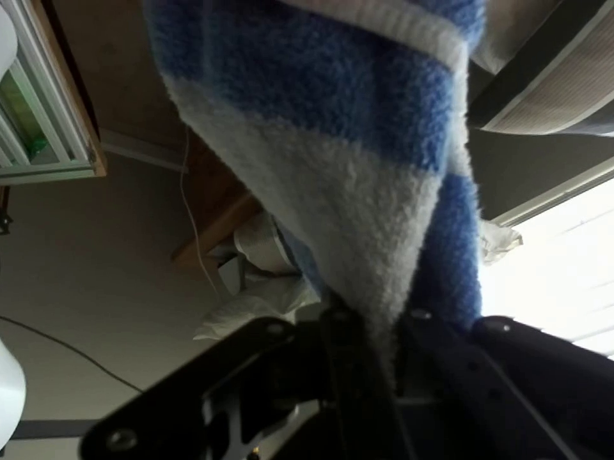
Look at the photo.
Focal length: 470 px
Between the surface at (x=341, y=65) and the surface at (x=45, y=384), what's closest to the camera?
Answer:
surface at (x=341, y=65)
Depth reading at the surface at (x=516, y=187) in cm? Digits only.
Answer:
108.4
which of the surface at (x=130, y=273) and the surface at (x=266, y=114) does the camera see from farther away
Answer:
surface at (x=130, y=273)
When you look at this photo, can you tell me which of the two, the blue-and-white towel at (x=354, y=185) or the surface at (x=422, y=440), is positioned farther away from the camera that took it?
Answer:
blue-and-white towel at (x=354, y=185)
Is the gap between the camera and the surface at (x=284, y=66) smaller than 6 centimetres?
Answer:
no
